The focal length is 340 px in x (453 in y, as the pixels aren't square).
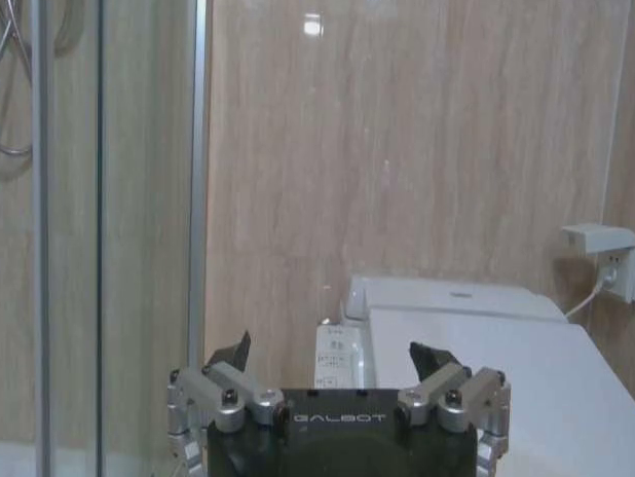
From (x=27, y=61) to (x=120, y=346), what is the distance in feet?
2.209

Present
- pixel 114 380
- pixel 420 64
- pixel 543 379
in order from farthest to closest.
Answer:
1. pixel 420 64
2. pixel 114 380
3. pixel 543 379

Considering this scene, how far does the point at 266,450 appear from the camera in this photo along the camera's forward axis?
11.3 centimetres

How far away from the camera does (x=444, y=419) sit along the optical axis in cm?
12.3

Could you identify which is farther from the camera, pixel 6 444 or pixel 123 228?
pixel 6 444

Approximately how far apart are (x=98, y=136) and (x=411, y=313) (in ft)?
1.707

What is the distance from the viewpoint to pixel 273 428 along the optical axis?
121 millimetres

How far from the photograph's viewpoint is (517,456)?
0.384 metres

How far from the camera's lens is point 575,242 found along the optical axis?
0.801 m

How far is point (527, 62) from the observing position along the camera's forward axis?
87.5cm

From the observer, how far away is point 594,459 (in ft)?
1.280

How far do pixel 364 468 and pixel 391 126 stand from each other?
2.743 feet

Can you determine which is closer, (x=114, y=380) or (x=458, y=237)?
(x=114, y=380)

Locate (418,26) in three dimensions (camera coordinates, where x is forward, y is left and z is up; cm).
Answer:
(86.2, -25.9, 40.9)

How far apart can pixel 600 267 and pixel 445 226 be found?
382 mm

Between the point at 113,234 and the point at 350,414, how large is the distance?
0.511 m

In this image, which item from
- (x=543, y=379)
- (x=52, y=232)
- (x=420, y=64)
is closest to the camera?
(x=52, y=232)

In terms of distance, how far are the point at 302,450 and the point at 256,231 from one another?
783mm

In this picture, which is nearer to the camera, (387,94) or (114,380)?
(114,380)

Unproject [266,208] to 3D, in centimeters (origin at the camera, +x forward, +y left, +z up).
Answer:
(87.5, 13.5, 5.9)

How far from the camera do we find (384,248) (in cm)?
89.1

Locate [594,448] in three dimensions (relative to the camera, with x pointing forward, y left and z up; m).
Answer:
(0.402, -0.338, -0.193)

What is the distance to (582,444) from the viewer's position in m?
0.404
